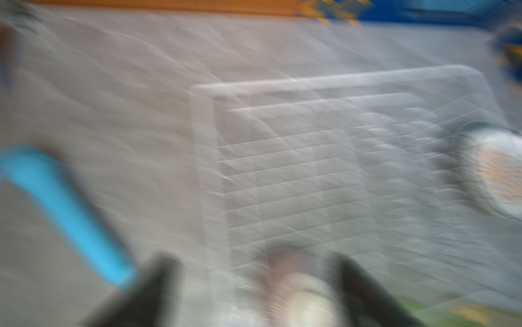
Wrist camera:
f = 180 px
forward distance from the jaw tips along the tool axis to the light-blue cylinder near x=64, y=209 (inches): 5
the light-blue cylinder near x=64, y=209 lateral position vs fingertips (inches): left: 10
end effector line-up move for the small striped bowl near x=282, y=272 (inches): right: 2, then down: 6
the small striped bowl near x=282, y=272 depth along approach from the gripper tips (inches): 4
